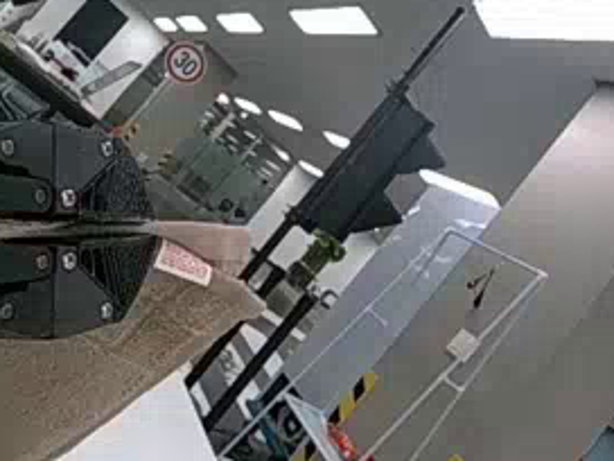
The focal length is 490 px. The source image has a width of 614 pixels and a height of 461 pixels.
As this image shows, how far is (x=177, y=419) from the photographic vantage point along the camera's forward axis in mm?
582

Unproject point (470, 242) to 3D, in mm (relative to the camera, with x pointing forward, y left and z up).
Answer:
(2320, -781, -59)

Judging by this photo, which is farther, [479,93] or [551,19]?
[479,93]

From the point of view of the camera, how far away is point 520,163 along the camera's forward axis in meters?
4.116

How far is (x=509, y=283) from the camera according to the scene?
7.262ft

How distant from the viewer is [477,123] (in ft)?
13.228

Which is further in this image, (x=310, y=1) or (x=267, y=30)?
(x=267, y=30)

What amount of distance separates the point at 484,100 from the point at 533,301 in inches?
80.75

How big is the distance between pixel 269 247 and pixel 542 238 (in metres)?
1.264

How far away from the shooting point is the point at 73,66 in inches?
85.94

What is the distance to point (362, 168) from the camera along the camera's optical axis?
228.9 centimetres

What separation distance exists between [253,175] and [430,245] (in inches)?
257.58

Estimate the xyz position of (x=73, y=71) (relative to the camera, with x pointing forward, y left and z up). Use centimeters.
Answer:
(214.7, 102.0, 69.6)

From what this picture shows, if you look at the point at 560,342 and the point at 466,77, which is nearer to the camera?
the point at 560,342

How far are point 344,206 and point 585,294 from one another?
1.082 metres

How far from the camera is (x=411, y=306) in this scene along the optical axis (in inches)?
99.70

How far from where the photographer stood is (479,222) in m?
2.585
